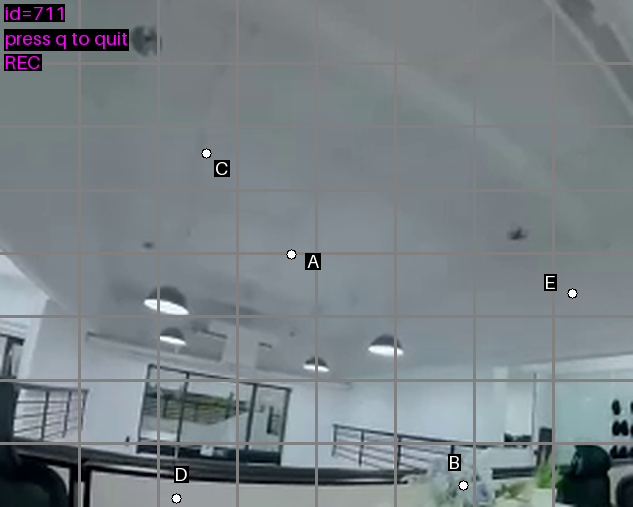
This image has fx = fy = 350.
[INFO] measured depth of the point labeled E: 3.38 m
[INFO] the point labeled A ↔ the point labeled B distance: 4.50 m
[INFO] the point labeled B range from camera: 0.44 m
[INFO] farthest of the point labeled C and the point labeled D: the point labeled C
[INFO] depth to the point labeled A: 4.89 m
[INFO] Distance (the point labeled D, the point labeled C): 3.36 m
